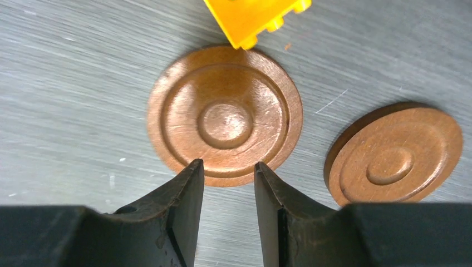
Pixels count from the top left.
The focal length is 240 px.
Query: To pick up the ringed brown coaster located at x=225, y=111, how wide is it across? (in mm) Roughly is fine. Answer in a sentence.
Result: My estimate is 108 mm.
Query: Depth to the ringed brown coaster located at x=225, y=111, please. (in mm) Roughly is fine. Tell me briefly.
Result: Looks like 170 mm.
Query: The red-yellow toy block — depth? (in mm) Roughly is fine. Tell me briefly.
Result: Maybe 117 mm.
